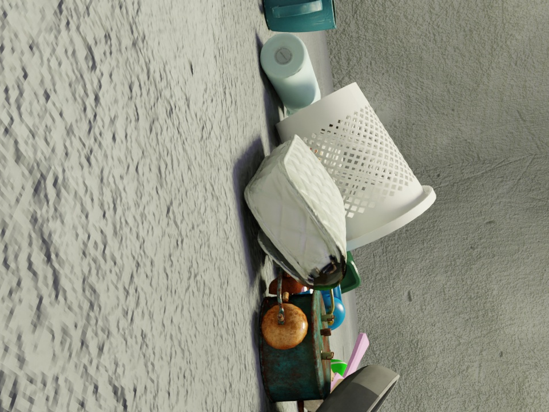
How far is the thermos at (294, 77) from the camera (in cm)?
80.0
